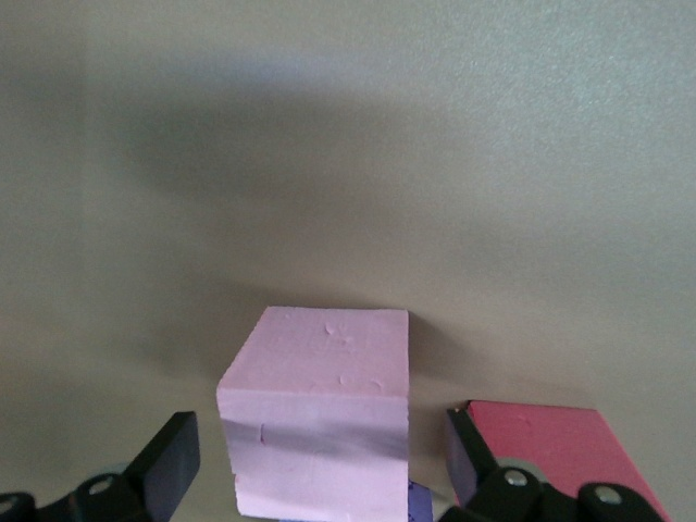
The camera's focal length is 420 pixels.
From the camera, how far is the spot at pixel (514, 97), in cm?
Looks like 14.7 cm.
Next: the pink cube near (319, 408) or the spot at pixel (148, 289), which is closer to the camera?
The pink cube near (319, 408) sits closer.
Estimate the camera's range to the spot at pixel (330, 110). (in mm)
The spot at pixel (330, 110) sits about 155 mm away.
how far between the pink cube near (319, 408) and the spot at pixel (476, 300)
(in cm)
About 8.2 cm, straight-line.
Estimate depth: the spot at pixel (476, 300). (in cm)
The depth is 17.7 cm.
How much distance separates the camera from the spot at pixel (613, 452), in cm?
About 17.0 cm from the camera.
